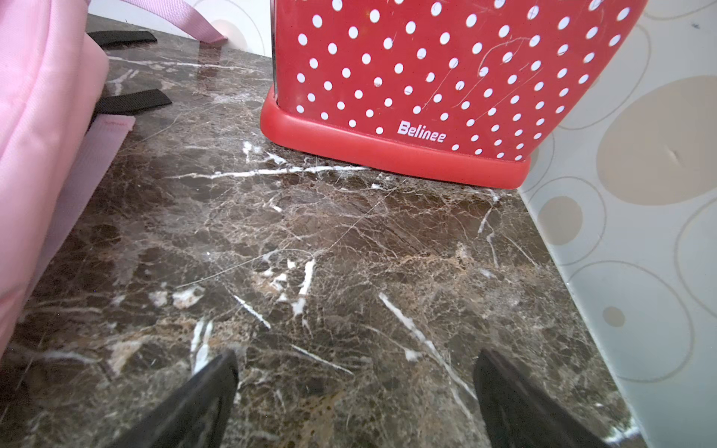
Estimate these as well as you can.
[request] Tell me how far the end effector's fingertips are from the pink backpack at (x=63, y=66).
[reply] 211 millimeters
